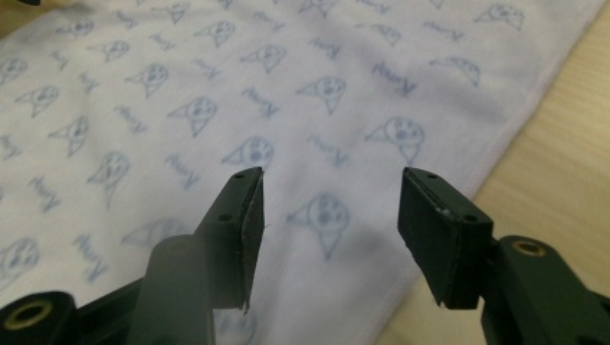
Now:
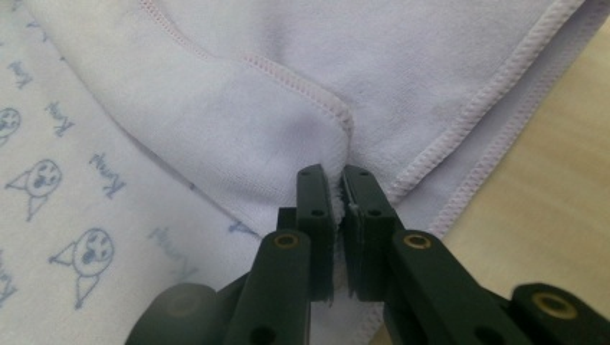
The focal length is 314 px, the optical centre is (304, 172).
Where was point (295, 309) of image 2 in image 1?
on the gripper
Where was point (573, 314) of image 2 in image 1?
on the gripper
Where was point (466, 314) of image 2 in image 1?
on the gripper
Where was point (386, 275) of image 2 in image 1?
on the gripper
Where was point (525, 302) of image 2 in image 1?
on the gripper
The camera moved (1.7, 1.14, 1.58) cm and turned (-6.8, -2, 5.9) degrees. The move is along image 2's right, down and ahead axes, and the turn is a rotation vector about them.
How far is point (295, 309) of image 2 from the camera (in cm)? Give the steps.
Match in image 1: it moves with the camera, so can't triangulate
Depth by eye ≈ 5.1 cm
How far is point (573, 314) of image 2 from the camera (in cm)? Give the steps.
Match in image 1: it moves with the camera, so can't triangulate
Depth by eye ≈ 5.2 cm
